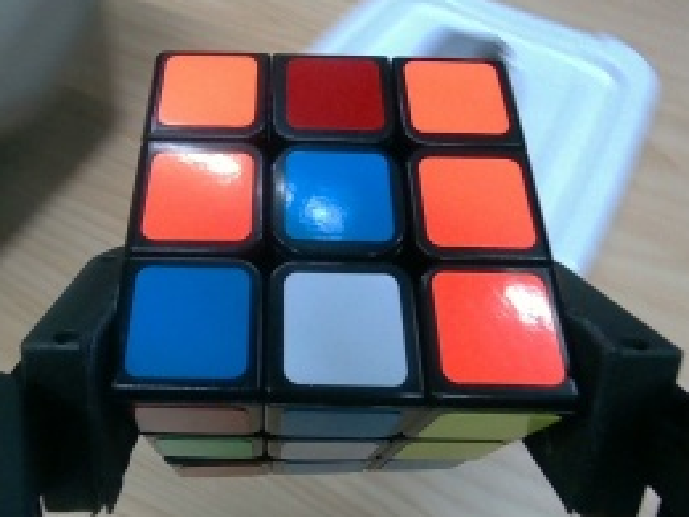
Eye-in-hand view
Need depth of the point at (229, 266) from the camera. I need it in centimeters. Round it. 7 cm
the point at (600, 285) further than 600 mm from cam no
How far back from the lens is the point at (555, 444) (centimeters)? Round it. 8 cm
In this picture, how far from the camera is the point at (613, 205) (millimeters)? 294 mm
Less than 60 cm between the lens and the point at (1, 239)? yes
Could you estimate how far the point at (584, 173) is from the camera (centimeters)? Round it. 30 cm
